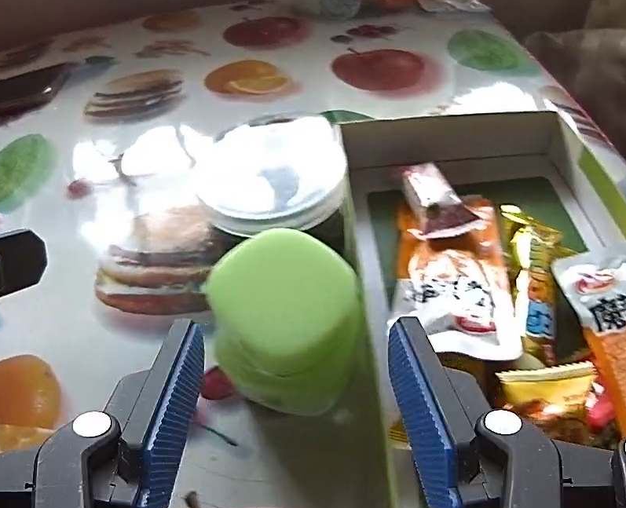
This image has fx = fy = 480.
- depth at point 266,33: 47.0 centimetres
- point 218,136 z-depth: 34.1 centimetres
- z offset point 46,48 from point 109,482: 45.1 centimetres
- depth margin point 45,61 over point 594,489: 42.3 centimetres
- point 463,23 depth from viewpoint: 45.0 centimetres
